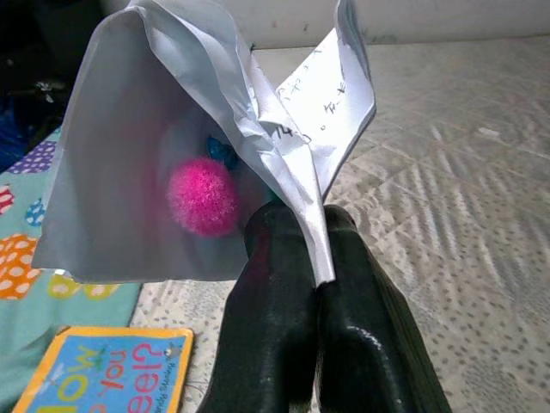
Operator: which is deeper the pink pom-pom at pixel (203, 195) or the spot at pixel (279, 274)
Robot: Farther: the pink pom-pom at pixel (203, 195)
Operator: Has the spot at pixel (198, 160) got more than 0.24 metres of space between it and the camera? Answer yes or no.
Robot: No
